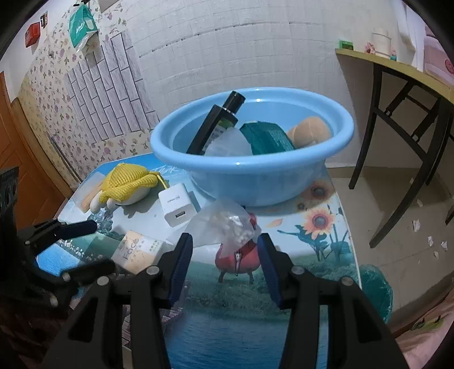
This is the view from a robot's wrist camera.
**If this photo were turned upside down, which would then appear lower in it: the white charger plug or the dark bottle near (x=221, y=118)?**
The dark bottle.

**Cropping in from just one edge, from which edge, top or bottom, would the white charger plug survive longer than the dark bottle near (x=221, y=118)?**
Top.

